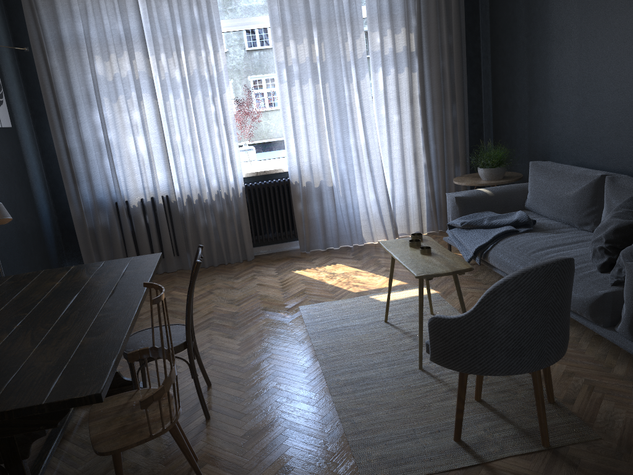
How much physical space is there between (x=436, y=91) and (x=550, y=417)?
3.60 m

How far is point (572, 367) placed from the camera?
2.80 m

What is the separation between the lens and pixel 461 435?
93.1 inches

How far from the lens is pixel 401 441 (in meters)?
2.37

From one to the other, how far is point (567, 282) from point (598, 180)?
1759 millimetres

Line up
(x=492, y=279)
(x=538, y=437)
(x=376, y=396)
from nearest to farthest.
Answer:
1. (x=538, y=437)
2. (x=376, y=396)
3. (x=492, y=279)

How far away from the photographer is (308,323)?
12.2 ft

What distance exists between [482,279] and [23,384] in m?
3.28

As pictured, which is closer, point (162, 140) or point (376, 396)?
point (376, 396)

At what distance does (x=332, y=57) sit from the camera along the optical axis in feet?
16.5

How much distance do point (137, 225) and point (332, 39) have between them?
2.48 m

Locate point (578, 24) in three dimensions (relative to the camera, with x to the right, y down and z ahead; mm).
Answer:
(1878, -1587, 3922)

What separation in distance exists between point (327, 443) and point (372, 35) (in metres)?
3.87

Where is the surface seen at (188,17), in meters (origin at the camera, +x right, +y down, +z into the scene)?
(-1.11, -1.99, 4.77)

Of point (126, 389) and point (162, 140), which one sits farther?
point (162, 140)

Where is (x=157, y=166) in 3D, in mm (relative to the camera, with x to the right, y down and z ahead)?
(-1471, -735, 5064)

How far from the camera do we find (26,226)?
4448 millimetres

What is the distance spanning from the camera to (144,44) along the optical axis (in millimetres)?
4746

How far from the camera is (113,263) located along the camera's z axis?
3.00 meters

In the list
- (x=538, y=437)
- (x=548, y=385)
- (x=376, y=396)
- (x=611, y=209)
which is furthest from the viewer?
(x=611, y=209)

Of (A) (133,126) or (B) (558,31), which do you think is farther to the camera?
(A) (133,126)

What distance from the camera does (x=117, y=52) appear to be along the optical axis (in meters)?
4.75

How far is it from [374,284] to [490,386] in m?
1.70
